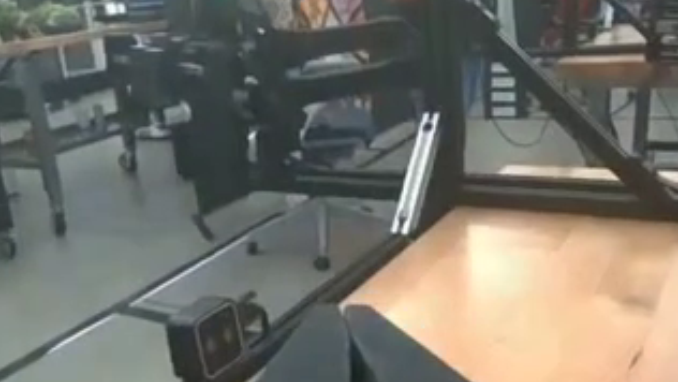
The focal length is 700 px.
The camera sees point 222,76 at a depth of 0.882m.
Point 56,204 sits 3.524m from the camera.
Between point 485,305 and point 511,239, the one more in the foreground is point 485,305.
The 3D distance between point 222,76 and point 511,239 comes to 0.411m.
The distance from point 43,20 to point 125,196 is 1.147m.
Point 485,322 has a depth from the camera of 0.538m.
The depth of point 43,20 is 3.403m.
